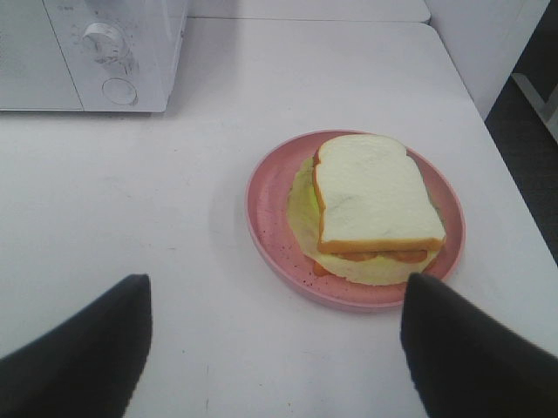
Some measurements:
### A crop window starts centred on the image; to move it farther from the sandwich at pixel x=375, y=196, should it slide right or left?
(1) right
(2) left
2

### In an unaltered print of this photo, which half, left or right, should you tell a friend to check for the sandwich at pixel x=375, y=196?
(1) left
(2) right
2

